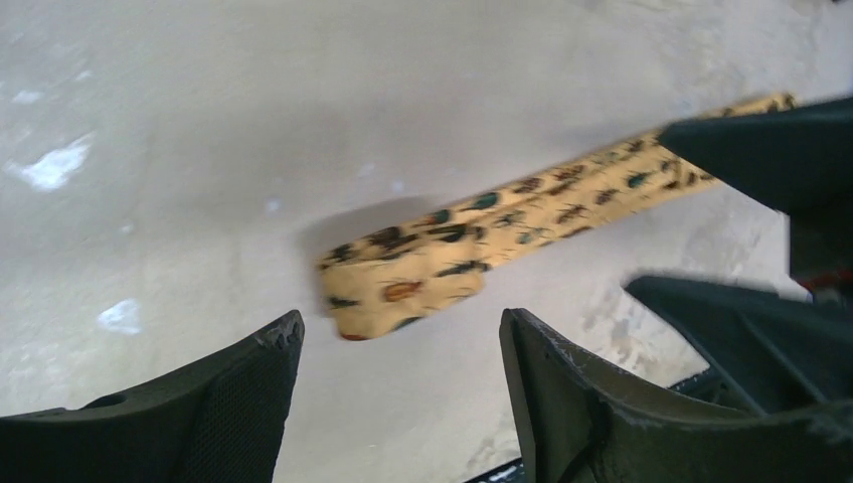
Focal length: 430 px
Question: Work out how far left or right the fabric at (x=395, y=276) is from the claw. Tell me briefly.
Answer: Taken left-right from the claw, the fabric at (x=395, y=276) is located 0.011 m to the left.

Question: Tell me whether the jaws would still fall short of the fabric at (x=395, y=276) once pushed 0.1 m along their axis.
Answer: nope

